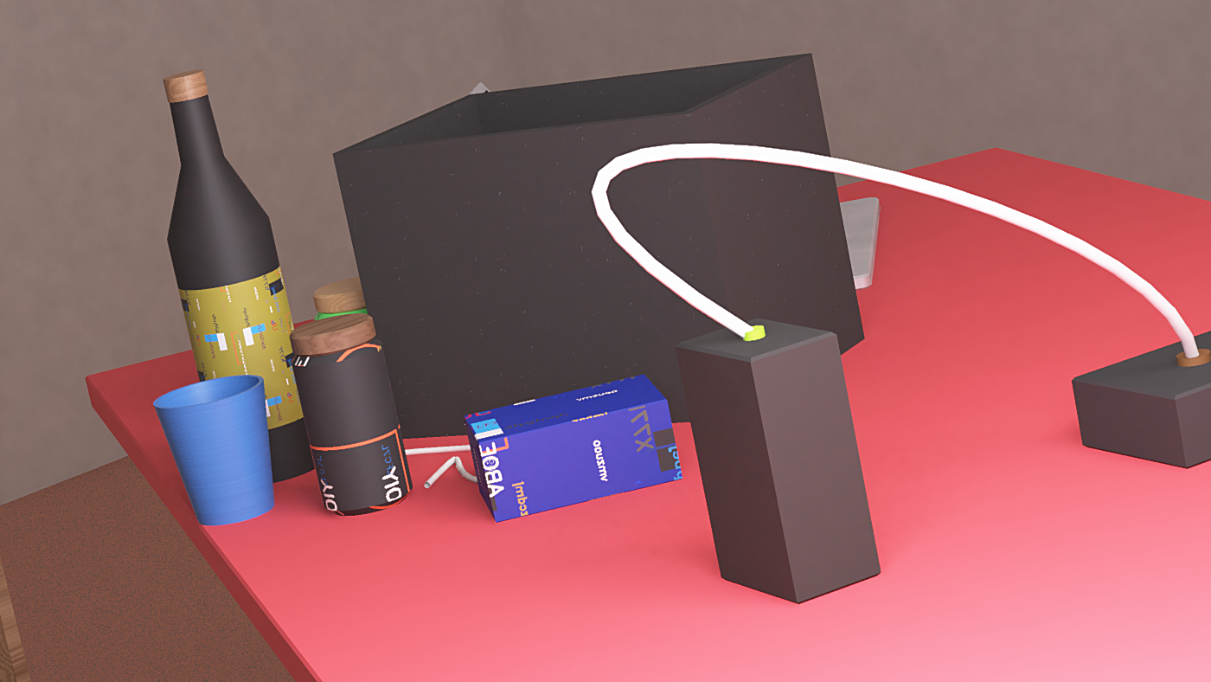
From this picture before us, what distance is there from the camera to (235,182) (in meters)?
2.38

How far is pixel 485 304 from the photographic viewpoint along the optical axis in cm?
238.1

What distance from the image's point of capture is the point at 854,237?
278.9 cm

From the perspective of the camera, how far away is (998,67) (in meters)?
6.13

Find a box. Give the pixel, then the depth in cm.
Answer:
(573, 447), 216.4 cm

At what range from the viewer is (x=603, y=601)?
1.95 meters

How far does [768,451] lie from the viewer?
1.84m

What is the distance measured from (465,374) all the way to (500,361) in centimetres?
3.3

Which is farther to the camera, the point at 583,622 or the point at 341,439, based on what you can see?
the point at 341,439

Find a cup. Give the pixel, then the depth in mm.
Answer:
[221,447], 2285 mm

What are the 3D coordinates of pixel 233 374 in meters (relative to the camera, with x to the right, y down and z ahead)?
(-0.269, 0.024, 2.379)

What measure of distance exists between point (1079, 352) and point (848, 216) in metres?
0.61

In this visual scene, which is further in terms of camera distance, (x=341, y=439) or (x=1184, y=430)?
(x=341, y=439)

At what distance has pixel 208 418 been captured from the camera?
227.7 centimetres

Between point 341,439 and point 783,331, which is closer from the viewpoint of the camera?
point 783,331

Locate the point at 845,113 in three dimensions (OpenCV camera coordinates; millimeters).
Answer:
(470, -445, 6439)

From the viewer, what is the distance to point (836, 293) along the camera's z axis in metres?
2.43

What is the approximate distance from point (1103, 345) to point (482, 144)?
46.2 cm

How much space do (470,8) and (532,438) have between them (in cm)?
489.1
